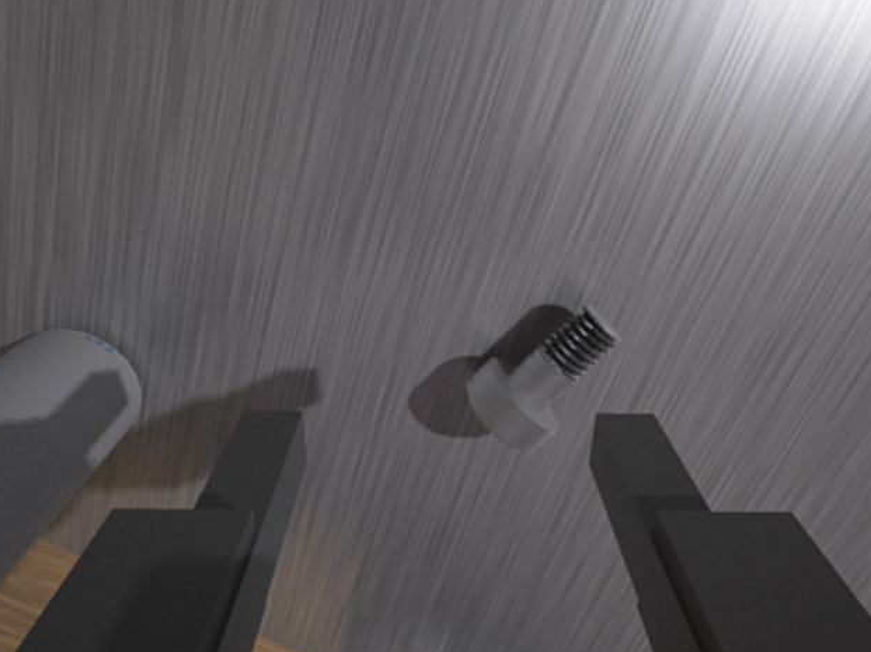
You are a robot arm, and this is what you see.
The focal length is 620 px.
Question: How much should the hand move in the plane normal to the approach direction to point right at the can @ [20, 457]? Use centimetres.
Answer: 13.0 cm to the left / 3.2 cm down

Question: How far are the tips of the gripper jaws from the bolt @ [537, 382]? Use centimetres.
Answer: 9.5 cm

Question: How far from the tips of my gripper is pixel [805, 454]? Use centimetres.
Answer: 21.5 cm

